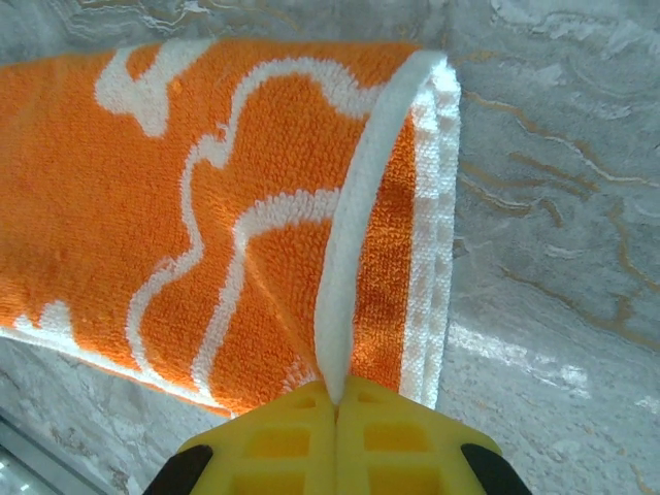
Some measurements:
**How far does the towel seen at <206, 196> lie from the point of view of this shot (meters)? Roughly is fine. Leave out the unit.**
0.11

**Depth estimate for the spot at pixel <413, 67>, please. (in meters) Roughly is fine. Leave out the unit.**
0.09

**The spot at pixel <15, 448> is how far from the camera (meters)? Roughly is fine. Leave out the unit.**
0.29

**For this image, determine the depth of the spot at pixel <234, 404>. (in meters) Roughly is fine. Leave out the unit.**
0.10

